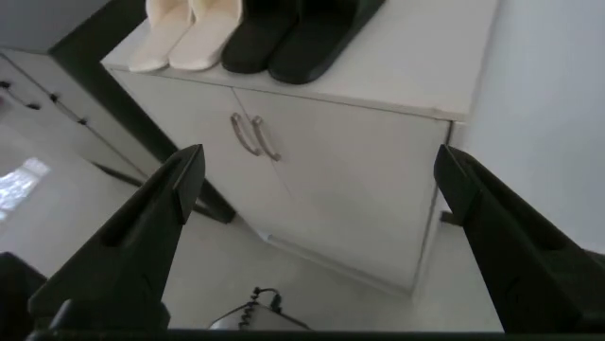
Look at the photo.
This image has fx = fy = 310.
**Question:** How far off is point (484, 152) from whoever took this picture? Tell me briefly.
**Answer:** Roughly 62.7 cm.

